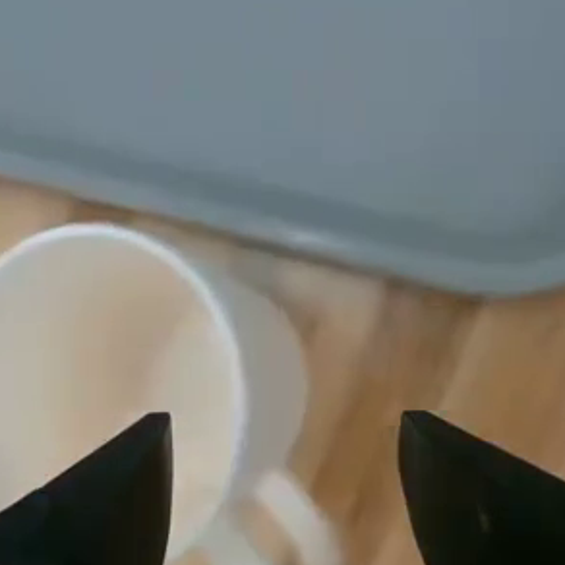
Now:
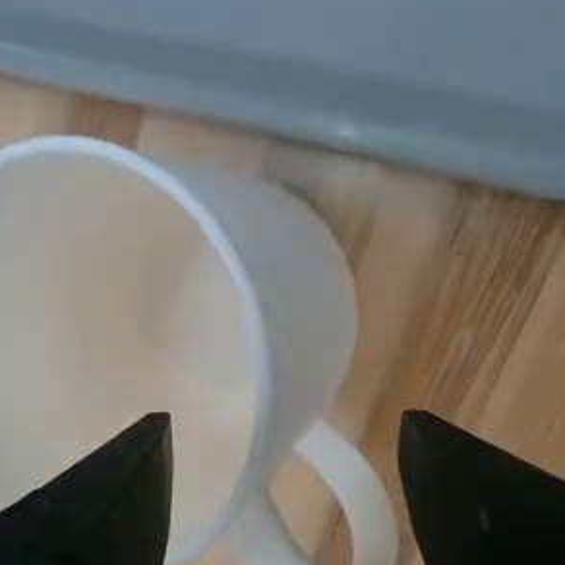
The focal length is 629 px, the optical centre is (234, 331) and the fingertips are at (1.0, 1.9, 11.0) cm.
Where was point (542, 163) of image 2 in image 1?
[457, 263]
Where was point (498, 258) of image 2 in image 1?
[418, 344]
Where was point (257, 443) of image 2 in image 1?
[234, 476]
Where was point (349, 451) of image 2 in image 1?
[300, 503]
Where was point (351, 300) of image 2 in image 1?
[303, 375]
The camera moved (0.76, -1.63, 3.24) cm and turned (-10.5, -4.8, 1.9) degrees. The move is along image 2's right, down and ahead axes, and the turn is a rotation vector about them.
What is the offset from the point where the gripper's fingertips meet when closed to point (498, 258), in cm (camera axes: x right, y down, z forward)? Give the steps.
Match in image 1: (418, 344)
Lens distortion: small
Without the rotation = (418, 344) rotated by (10.5, 4.8, -1.9) degrees = (478, 219)
Disparity in y = 219 - 258 = -39 px
Pixels from centre = 219 - 331 = -112 px
Depth = (focal length * move down - pixels from centre * move ahead) / disparity = (629 * (-1.63) - (-112) * 3.24) / (-39) = (-1025.27 - (-362.88)) / (-39) = -662.39 / (-39) = 17.0 cm
Right of the camera = (x - centre x) * depth / focal length = (498 - 234) * 17.0 / 629 = 7.1 cm
Down from the camera = (y - centre y) * depth / focal length = (258 - 331) * 17.0 / 629 = -2.0 cm
From the fingertips = (right, down, depth) - fingertips = (7.1, -2.0, 17.0) - (1.0, 1.9, 11.0) = (6.1, -3.9, 6.0) cm
Between the fingers? no
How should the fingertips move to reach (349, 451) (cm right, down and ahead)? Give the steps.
Match in image 1: (300, 503)
Lens distortion: small
Without the rotation = (300, 503) rotated by (10.5, 4.8, -1.9) degrees = (355, 382)
Disparity in y = 382 - 451 = -69 px
Pixels from centre = 382 - 331 = 51 px
Depth = (focal length * move down - pixels from centre * move ahead) / disparity = (629 * (-1.63) - 51 * 3.24) / (-69) = (-1025.27 - 165.24) / (-69) = -1190.51 / (-69) = 17.3 cm
Right of the camera = (x - centre x) * depth / focal length = (349 - 234) * 17.3 / 629 = 3.2 cm
Down from the camera = (y - centre y) * depth / focal length = (451 - 331) * 17.3 / 629 = 3.3 cm
From the fingertips = (right, down, depth) - fingertips = (3.2, 3.3, 17.3) - (1.0, 1.9, 11.0) = (2.2, 1.4, 6.3) cm
Between the fingers? no
